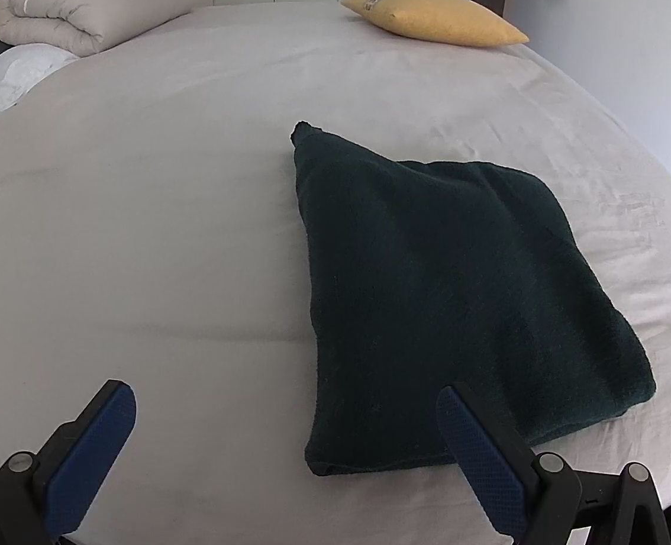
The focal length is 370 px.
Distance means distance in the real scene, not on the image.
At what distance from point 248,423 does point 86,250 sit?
0.700 ft

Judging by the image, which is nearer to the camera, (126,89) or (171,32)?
(126,89)

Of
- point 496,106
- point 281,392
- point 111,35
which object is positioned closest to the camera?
point 281,392

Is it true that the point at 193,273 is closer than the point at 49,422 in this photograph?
No

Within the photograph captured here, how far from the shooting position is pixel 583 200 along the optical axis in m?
0.359

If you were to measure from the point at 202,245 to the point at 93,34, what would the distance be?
103.2cm

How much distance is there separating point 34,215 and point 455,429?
1.406ft

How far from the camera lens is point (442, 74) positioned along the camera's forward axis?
1.928 feet

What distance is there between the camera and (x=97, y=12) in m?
0.703

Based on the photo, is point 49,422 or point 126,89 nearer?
point 49,422

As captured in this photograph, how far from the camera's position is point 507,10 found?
188.0 cm

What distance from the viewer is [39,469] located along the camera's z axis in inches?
2.06

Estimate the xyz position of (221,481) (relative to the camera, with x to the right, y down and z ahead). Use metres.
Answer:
(-0.057, 0.111, 0.163)

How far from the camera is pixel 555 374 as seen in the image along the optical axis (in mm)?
176

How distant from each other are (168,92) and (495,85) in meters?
0.590

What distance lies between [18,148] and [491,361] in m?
0.684

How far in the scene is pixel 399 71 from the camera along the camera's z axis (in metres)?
0.573

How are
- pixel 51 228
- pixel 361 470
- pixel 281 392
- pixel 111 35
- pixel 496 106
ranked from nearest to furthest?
1. pixel 361 470
2. pixel 281 392
3. pixel 51 228
4. pixel 496 106
5. pixel 111 35

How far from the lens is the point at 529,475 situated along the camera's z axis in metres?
0.067

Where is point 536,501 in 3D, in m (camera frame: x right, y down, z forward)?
(0.048, 0.050, 0.061)

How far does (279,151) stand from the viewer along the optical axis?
368mm

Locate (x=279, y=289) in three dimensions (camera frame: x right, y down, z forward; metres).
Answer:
(-0.039, 0.012, 0.251)

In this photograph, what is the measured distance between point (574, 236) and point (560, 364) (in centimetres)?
19.2
